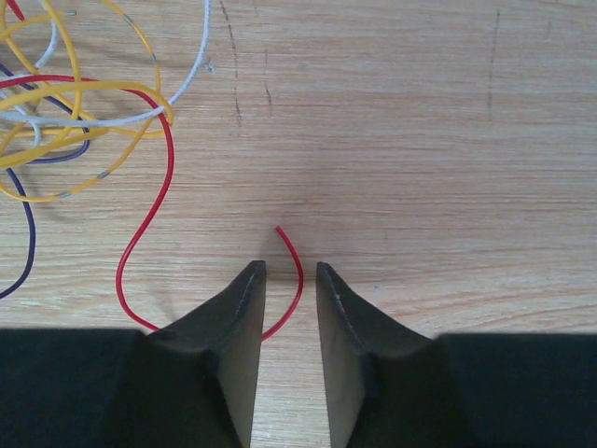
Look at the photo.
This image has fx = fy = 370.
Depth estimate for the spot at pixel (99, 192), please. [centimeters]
Depth: 14.6 centimeters.
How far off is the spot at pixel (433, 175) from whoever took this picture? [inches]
About 5.9 inches from the camera.
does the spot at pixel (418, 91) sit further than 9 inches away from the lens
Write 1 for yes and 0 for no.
0
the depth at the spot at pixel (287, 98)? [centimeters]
About 14.3 centimeters from the camera.
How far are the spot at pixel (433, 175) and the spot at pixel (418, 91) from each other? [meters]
It comes to 0.034 meters.
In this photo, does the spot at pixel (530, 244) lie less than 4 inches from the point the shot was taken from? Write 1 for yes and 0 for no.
0
